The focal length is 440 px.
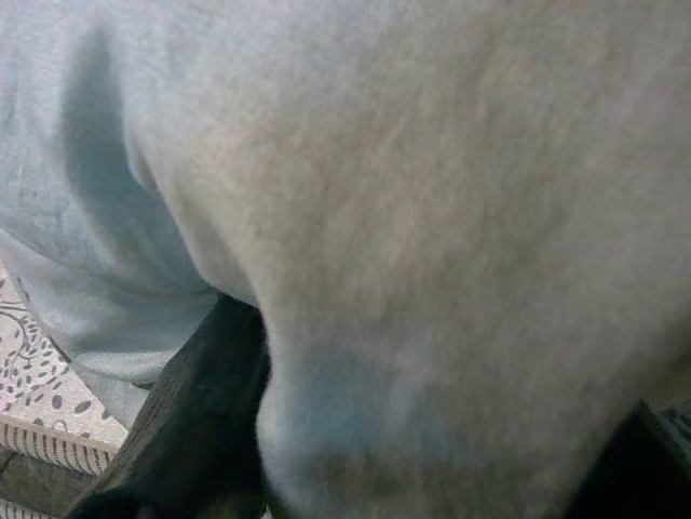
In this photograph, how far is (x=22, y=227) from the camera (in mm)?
82

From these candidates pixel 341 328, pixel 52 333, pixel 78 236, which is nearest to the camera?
pixel 341 328

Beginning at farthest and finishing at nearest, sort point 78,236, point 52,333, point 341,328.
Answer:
point 52,333, point 78,236, point 341,328

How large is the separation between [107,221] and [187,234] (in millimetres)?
17

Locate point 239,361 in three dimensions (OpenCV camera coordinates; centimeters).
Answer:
(-1.4, 1.4, 6.0)

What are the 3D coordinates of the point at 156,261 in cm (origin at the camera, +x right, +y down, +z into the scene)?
(-3.1, 0.1, 7.2)

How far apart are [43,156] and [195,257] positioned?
29 mm

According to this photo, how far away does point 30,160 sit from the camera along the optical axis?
69mm

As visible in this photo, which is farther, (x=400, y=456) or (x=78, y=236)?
(x=78, y=236)

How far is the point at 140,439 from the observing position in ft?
0.18

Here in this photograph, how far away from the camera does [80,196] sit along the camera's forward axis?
0.07 meters

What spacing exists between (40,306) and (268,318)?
3.15 inches

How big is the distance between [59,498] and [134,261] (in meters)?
0.17

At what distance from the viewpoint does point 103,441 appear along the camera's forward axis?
0.636 ft

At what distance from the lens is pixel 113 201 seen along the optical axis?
68 millimetres

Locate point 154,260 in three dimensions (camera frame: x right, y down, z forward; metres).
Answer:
(-0.031, 0.001, 0.072)

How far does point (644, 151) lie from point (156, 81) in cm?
6.4

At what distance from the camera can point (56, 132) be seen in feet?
0.21

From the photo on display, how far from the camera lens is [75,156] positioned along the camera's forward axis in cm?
6.4

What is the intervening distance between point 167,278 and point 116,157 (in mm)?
22

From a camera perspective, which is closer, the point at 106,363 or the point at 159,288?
the point at 159,288

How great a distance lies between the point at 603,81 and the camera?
5.8 cm

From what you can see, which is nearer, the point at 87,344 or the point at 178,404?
the point at 178,404
